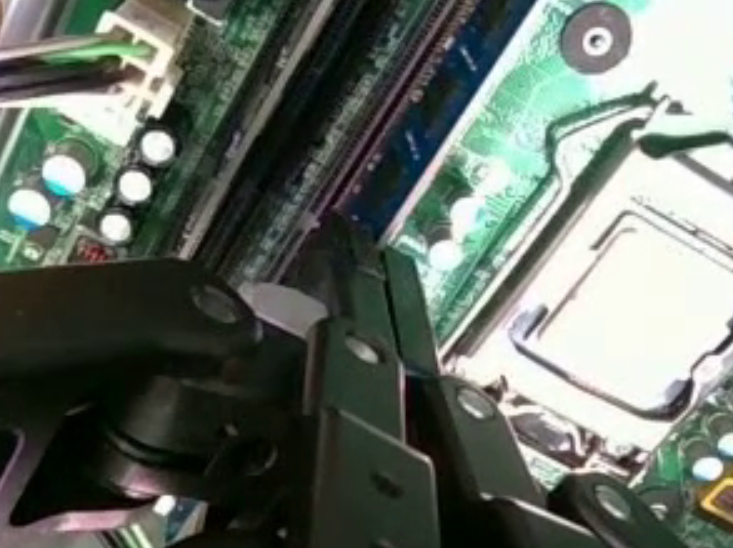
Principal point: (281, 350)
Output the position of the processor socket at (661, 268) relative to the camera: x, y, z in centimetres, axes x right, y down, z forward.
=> (7.0, -1.5, 18.3)
